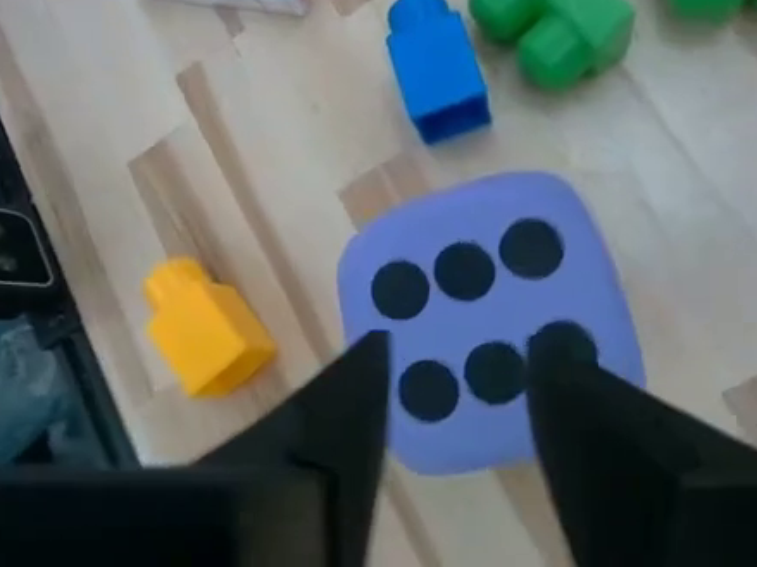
Prompt: I'm trying to figure out which is closer to the gripper's fingertips, the purple die or the yellow brick located at (204, 326). Which is it?
Response: the purple die

Prompt: In this photo, with respect to the blue brick located at (437, 71), does the yellow brick located at (204, 326) appear left or right?
Response: left

Prompt: in the picture, is the blue brick located at (437, 71) down or up relative to the purple die?
Response: up

